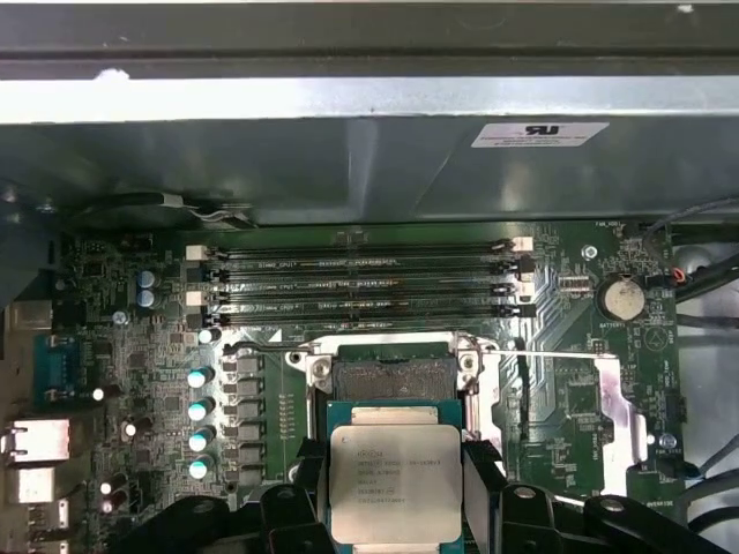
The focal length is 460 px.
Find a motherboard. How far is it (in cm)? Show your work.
Location: (183, 341)
Opposite edges: (32, 398), (676, 351)
Size in pixels = sqrt((676 - 32)**2 + (398 - 351)**2) = 646 px
Actual size ~ 30.7 cm
Distance = focal length * actual size / size in pixels = 460 * 30.7 / 646 = 21.9 cm
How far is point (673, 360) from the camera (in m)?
0.23
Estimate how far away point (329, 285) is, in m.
0.22
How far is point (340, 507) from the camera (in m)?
0.14
